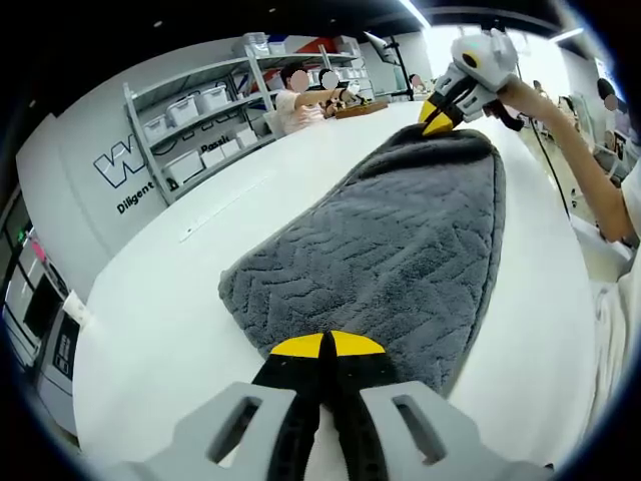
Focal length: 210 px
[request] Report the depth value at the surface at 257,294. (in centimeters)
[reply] 14.2 centimeters
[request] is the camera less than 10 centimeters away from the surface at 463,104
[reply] no
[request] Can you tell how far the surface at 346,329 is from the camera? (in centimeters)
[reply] 11.7 centimeters
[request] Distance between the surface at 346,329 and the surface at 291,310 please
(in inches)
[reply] 1.5 inches
